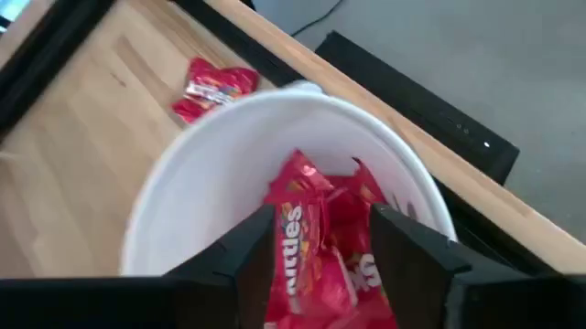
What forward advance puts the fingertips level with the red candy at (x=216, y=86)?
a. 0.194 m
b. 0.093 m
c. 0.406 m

a. 0.194 m

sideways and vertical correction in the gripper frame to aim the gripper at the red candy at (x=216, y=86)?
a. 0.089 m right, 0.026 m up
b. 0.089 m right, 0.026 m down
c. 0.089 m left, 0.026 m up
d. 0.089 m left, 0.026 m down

c. 0.089 m left, 0.026 m up

